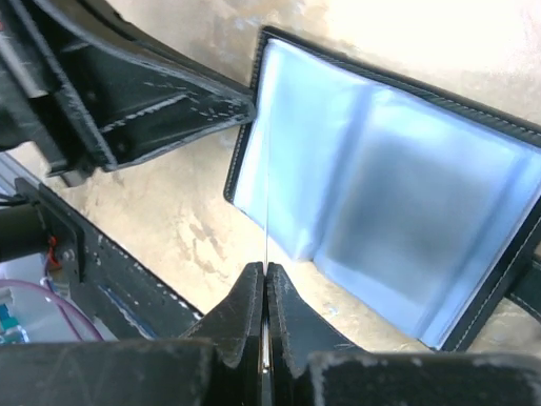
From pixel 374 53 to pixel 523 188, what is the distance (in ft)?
0.27

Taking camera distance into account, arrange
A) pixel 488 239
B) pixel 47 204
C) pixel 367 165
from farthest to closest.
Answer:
pixel 47 204, pixel 367 165, pixel 488 239

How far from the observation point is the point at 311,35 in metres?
0.20

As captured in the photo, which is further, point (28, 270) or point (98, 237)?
point (28, 270)

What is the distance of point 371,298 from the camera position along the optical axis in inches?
7.73

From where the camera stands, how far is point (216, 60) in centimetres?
24.9

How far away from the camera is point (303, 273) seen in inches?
9.25

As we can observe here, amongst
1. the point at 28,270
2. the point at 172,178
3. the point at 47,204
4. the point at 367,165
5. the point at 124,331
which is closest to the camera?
the point at 367,165

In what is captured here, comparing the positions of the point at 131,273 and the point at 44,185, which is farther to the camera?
the point at 44,185

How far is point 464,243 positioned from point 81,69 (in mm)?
188

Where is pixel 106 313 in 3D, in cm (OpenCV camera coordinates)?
(-17.7, 12.0, 44.1)

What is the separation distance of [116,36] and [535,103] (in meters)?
0.18

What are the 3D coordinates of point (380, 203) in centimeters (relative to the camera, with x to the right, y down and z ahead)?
(4.8, 0.0, 18.2)

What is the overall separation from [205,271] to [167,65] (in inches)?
6.10

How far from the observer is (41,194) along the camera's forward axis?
51.0cm

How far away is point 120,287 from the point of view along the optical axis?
41.5cm

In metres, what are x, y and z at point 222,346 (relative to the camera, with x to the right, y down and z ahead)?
(-0.009, 0.026, 0.075)

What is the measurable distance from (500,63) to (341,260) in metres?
0.11

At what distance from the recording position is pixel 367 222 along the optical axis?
0.19 meters

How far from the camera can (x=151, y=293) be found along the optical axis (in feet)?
1.21

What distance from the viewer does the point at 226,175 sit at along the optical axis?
258 millimetres

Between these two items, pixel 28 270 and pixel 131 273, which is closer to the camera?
pixel 131 273

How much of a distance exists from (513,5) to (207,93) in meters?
0.14
